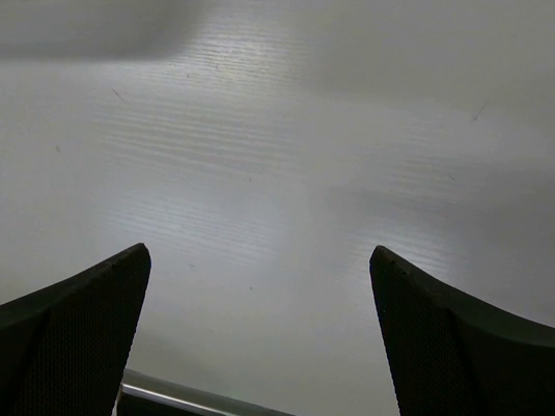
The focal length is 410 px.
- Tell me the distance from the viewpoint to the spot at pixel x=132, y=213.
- 32.1 cm
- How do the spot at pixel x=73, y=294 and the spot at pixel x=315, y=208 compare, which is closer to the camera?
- the spot at pixel x=73, y=294
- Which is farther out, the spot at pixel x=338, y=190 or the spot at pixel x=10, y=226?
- the spot at pixel x=10, y=226
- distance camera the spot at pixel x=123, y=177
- 31.3 cm
